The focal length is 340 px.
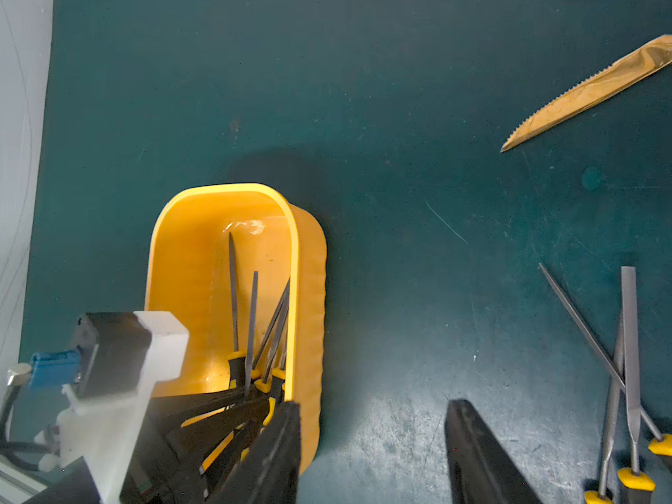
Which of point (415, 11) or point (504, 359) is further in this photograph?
point (415, 11)

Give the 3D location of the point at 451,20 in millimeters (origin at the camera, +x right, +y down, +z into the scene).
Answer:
(103, -191, 284)

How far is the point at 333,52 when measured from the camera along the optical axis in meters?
0.333

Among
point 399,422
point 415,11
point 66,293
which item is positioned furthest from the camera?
point 66,293

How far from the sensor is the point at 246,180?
0.368 meters

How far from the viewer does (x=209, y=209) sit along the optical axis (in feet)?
1.080

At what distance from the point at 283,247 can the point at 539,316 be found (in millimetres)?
226

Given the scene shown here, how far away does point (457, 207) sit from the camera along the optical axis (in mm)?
270

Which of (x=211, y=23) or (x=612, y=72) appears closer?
(x=612, y=72)

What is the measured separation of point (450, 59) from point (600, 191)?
15.6cm

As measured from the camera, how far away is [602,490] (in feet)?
0.695

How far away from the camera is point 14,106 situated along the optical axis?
0.548 m

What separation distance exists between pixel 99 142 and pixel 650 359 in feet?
2.111

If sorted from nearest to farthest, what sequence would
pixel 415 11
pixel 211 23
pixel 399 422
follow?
pixel 399 422 → pixel 415 11 → pixel 211 23

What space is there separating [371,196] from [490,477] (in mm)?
254

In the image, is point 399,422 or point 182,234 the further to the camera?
point 182,234

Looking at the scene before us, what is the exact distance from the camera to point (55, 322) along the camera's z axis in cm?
49.7

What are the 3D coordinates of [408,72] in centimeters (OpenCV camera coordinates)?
(6.7, -15.3, 29.8)

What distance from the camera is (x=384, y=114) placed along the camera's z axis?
1.000 feet

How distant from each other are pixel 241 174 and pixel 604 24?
0.342 m

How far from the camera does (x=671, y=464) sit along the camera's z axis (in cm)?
19.6

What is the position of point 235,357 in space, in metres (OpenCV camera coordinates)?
(-0.093, 0.091, 0.328)

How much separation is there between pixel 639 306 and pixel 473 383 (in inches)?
4.73
